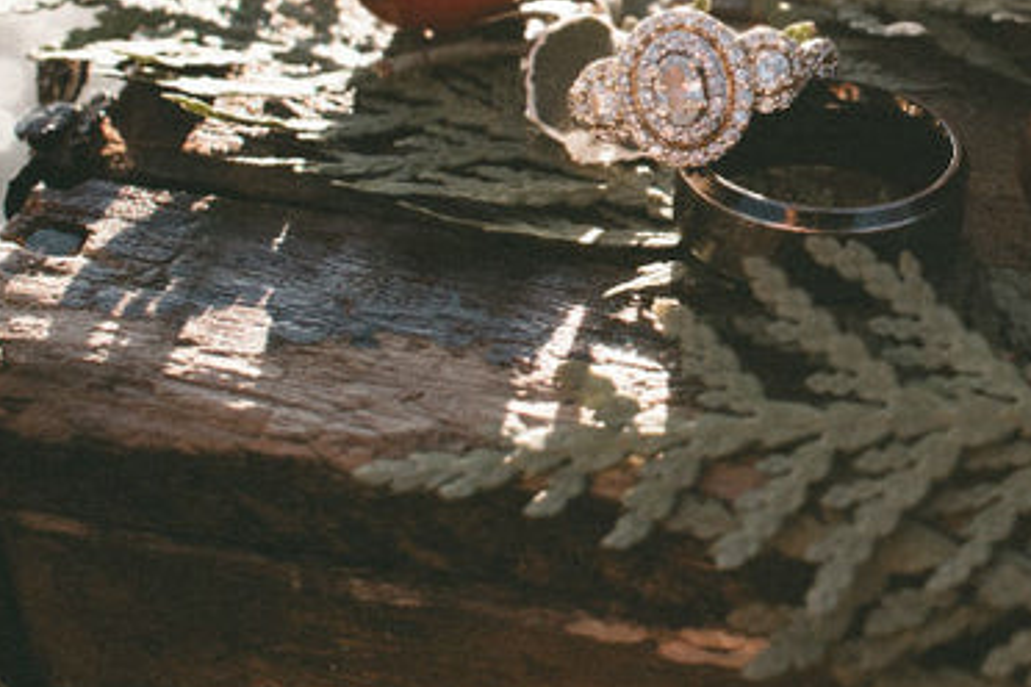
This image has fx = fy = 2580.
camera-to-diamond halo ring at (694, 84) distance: 7.7 in
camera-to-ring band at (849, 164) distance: 8.1 in
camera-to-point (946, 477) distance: 7.2 in
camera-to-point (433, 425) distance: 7.5 in
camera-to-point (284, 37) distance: 8.9 in
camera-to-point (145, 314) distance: 7.8 in
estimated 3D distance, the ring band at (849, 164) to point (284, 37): 2.1 in
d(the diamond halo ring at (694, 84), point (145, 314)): 1.8 in
